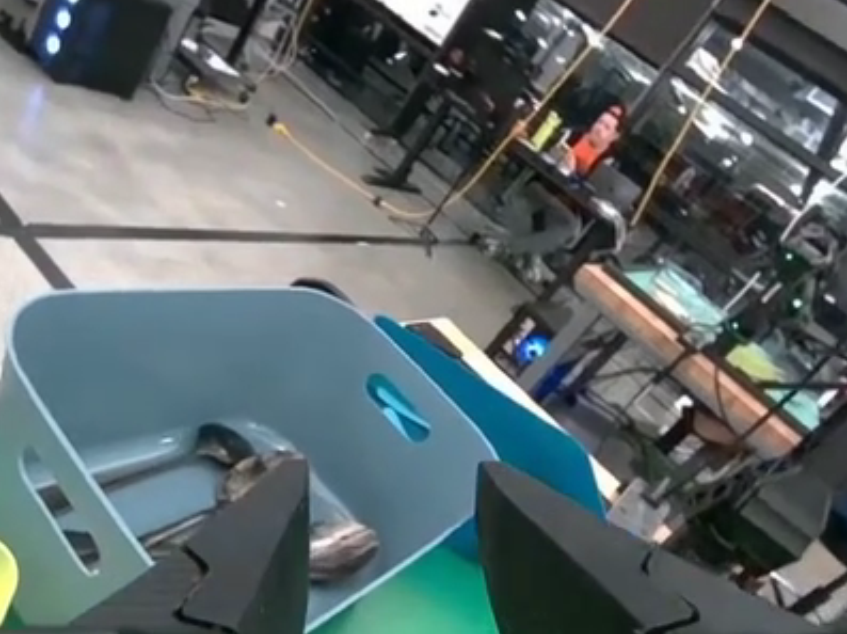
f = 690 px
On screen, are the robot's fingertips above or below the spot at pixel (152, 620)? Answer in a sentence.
The robot's fingertips appear above the spot at pixel (152, 620) in the image.
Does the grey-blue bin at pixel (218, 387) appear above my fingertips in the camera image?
Yes.
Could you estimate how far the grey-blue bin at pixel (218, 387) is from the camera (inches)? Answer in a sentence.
The distance between the lens and the grey-blue bin at pixel (218, 387) is 18.0 in.
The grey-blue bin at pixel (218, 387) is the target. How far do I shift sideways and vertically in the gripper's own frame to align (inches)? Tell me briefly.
Move 3.4 in to the left and 4.4 in down.
